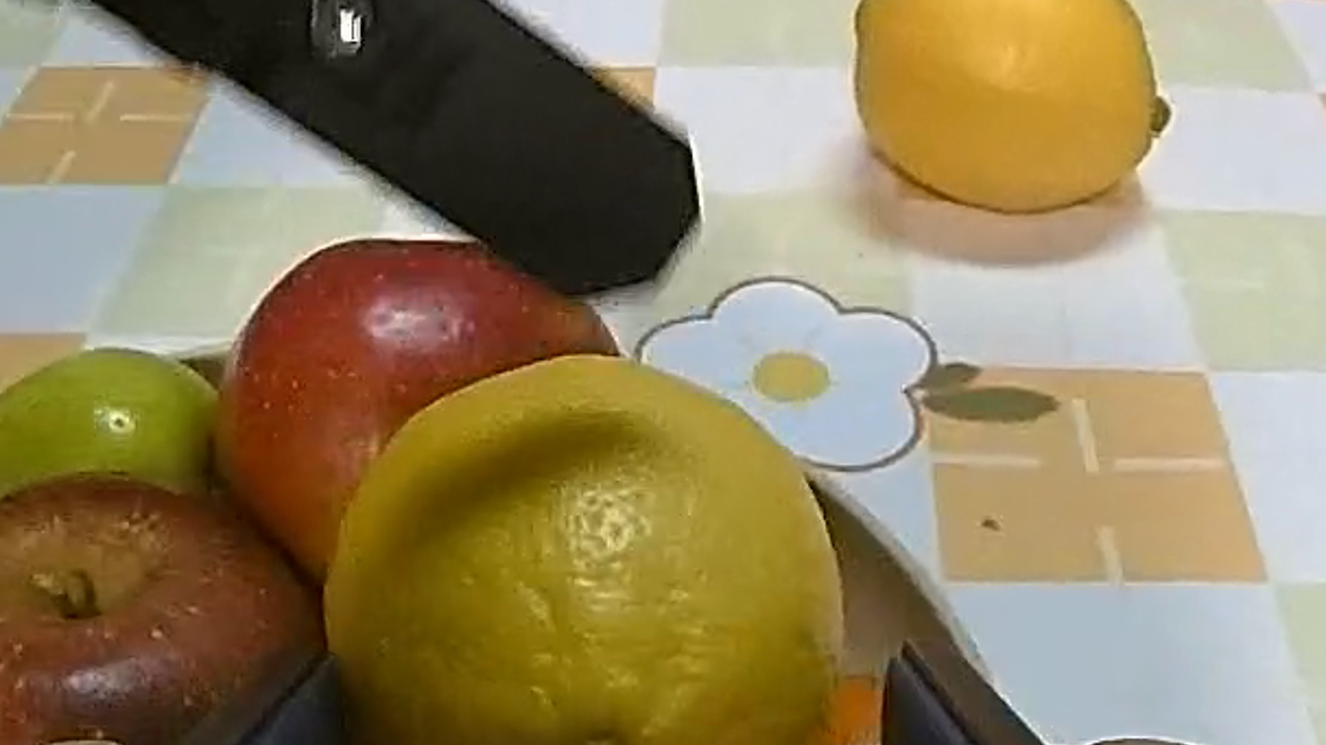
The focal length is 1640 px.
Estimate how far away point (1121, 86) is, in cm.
31.7
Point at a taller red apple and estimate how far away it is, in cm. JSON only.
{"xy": [365, 330], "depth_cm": 21.2}
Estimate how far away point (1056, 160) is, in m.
0.320
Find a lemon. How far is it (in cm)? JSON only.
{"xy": [1010, 84], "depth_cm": 31.5}
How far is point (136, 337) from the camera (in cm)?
32.4
